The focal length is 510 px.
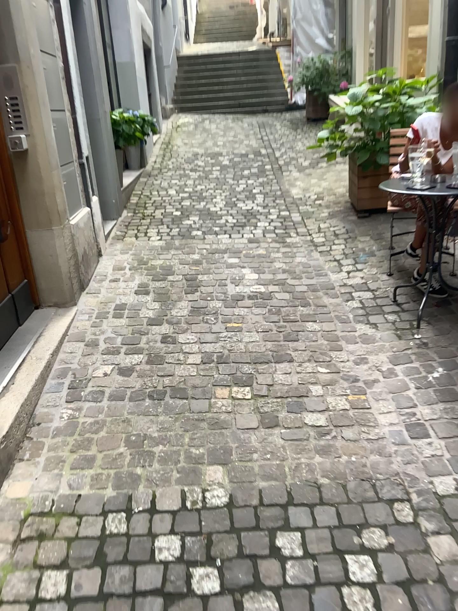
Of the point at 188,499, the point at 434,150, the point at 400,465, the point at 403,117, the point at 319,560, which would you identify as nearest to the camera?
the point at 319,560

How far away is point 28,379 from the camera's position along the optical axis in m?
2.28

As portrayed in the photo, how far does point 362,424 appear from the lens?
2.13m

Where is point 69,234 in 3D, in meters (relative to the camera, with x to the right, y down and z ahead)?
(-0.97, -0.40, 3.13)

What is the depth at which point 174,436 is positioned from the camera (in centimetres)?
208

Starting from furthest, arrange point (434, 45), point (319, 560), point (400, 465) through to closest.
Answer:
point (434, 45), point (400, 465), point (319, 560)

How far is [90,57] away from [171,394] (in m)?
3.36

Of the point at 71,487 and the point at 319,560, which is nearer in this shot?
the point at 319,560

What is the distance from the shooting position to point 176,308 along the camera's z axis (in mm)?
3078

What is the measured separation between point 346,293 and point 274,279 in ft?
1.62

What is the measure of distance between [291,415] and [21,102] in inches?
84.7

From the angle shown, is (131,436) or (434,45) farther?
(434,45)

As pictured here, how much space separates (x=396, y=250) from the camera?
3695mm

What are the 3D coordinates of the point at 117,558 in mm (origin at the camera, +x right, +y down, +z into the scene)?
(-345, 807, 1588)

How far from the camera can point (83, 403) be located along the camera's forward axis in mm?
2281

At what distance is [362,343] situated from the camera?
2693 millimetres

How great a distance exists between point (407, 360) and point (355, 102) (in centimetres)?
229

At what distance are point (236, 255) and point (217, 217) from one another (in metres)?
0.93

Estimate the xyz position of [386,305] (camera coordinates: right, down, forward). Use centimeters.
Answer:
(95, 4, 305)

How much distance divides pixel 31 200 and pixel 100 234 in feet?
3.95

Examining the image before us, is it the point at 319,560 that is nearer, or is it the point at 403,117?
the point at 319,560

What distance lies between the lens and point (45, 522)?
5.61 feet

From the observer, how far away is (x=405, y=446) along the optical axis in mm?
2002
